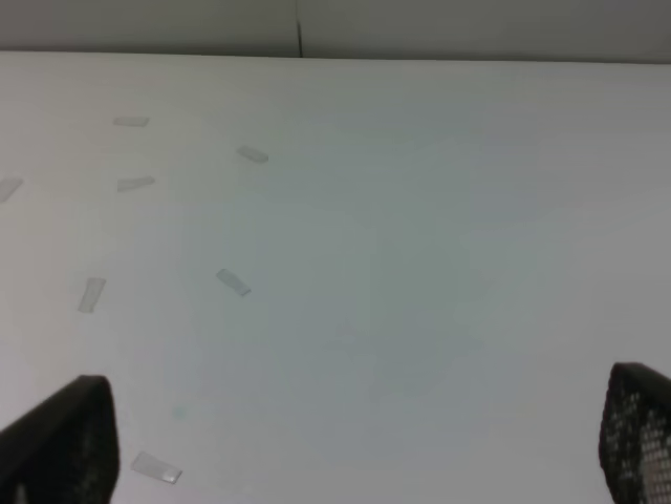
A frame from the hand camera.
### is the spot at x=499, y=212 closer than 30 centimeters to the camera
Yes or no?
no

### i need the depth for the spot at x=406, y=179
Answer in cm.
It's 54.8 centimeters away.

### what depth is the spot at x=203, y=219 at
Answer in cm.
About 51.6 centimeters.

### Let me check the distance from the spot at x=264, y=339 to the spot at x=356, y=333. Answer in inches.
Roughly 2.5 inches.

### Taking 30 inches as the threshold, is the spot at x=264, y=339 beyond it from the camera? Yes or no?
no

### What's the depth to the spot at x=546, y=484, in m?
Looks like 0.372 meters.

